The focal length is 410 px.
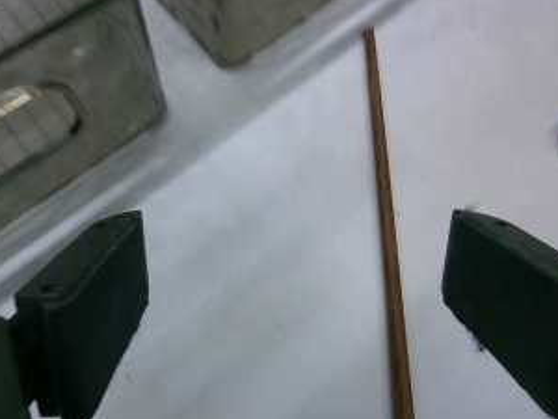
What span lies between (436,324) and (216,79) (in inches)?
5.66

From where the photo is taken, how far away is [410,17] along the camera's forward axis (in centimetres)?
20.8

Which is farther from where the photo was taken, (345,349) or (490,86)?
(490,86)

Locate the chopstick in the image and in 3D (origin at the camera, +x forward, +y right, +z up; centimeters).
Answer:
(385, 233), at (17.4, 4.5, -1.0)

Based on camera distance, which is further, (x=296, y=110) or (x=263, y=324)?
(x=296, y=110)

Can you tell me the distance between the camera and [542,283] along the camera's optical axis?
73mm

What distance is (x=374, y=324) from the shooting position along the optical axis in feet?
0.537

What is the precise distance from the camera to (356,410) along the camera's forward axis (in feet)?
0.505

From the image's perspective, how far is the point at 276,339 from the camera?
0.158 m

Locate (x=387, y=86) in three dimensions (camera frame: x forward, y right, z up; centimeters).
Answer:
(19.5, 5.2, 5.9)

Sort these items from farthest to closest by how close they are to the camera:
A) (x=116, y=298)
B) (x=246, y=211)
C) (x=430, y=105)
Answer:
(x=430, y=105), (x=246, y=211), (x=116, y=298)

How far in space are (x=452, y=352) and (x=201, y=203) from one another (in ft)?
0.388

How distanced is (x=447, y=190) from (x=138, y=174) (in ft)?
0.447

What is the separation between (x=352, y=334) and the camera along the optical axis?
16.2 cm

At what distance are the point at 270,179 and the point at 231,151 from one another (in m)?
0.021

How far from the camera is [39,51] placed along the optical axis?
0.333 feet

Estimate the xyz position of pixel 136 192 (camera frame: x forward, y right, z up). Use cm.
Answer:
(16.8, -6.0, 0.7)

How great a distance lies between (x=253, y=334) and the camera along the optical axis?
157 millimetres
